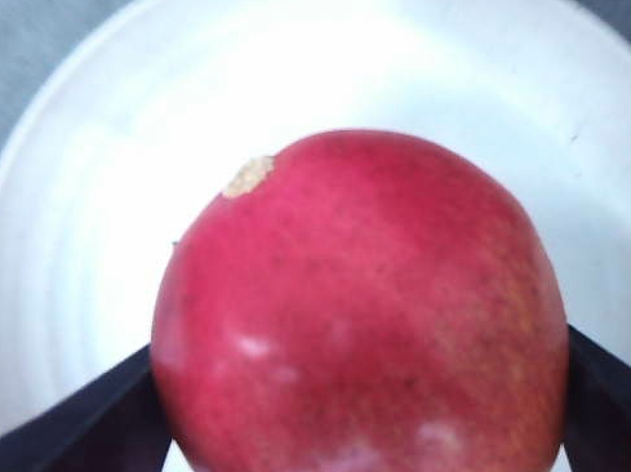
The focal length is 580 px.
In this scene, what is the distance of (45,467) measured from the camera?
0.246ft

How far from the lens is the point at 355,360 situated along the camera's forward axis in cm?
7.6

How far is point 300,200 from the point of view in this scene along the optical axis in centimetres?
8.5

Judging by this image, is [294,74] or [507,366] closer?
[507,366]

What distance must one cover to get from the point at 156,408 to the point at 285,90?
0.325 feet

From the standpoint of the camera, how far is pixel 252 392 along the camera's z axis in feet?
0.260

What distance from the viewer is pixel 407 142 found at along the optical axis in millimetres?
94

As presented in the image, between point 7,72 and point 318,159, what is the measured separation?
0.462 feet

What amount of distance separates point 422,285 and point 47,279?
0.427 ft

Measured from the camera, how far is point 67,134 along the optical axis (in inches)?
6.42

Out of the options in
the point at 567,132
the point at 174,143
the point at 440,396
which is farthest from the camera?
the point at 174,143

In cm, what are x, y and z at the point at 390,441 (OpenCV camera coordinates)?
(1.0, 2.6, 7.5)

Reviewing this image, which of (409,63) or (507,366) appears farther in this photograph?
(409,63)

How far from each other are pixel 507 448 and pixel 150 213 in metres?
0.125

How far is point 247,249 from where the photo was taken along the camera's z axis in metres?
0.085

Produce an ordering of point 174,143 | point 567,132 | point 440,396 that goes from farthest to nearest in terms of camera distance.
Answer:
1. point 174,143
2. point 567,132
3. point 440,396

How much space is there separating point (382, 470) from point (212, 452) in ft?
0.082

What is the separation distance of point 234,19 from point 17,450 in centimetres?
11.8

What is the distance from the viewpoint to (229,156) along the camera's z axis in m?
0.173

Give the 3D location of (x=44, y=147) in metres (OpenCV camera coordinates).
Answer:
(-0.072, -0.024, 0.162)

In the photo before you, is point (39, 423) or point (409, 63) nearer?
point (39, 423)

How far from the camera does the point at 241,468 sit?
0.272 feet

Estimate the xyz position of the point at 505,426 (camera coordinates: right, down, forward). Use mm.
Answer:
(26, 26, 80)
